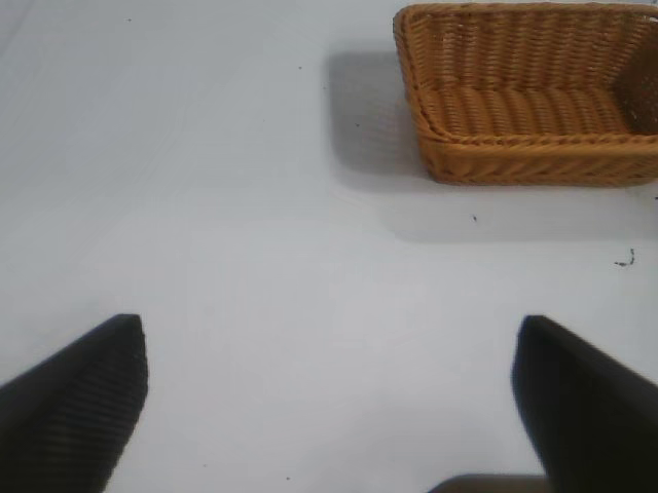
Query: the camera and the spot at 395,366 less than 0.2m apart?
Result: No.
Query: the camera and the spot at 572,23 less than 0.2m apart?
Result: No.
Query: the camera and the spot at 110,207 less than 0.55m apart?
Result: Yes.
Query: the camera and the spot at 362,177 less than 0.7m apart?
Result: Yes.
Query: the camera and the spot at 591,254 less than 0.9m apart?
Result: Yes.
